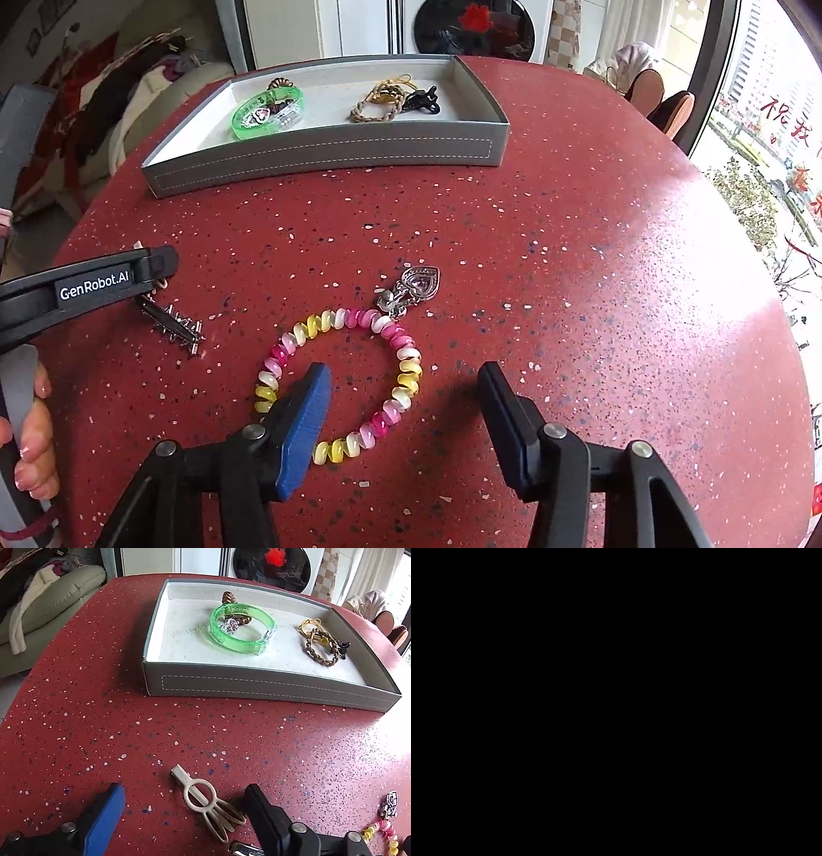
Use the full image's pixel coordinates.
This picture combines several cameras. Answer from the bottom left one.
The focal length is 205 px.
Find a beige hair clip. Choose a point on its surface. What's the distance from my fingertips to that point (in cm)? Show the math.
Where the fingertips would meet: pixel (183, 786), depth ≈ 13.1 cm
Beige hair clip: pixel (208, 805), depth ≈ 11.6 cm
Forward = object depth - fingertip depth = 11.6 - 13.1 = -1.5 cm
Right of the fingertips ≈ 1.5 cm
Down from the fingertips ≈ 0.8 cm
Distance = sqrt(forward^2 + right^2 + down^2) = sqrt((-1.5)^2 + 1.5^2 + 0.8^2) = 2.3 cm
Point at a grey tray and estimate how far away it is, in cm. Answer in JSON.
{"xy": [248, 687], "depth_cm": 14.7}
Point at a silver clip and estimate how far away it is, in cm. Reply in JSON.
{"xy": [248, 853], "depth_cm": 9.3}
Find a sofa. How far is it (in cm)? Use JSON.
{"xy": [49, 606], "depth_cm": 58.2}
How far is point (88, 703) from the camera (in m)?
0.162
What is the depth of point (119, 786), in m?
0.107
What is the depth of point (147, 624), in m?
0.227
